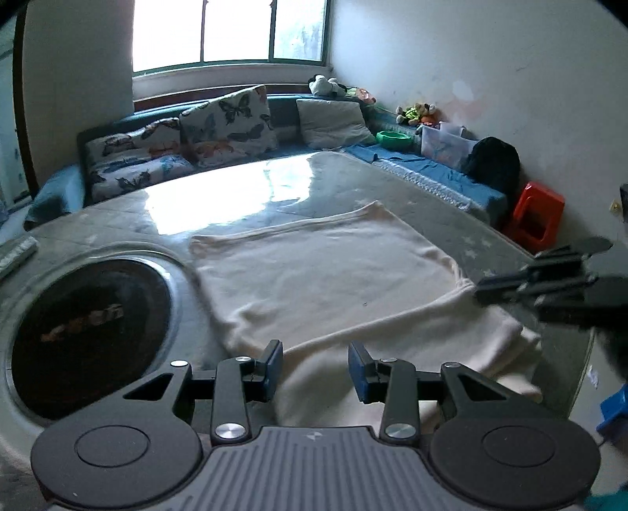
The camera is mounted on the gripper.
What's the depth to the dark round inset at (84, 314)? 23.8 centimetres, roughly.
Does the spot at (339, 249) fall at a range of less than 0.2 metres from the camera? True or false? False
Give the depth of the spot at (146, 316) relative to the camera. Close to 24.9 centimetres.
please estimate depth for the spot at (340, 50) Somewhere near 238.6 centimetres.
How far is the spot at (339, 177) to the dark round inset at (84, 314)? approx 48.9 centimetres
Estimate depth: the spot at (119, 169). Roughly 122.0 centimetres from the viewpoint.
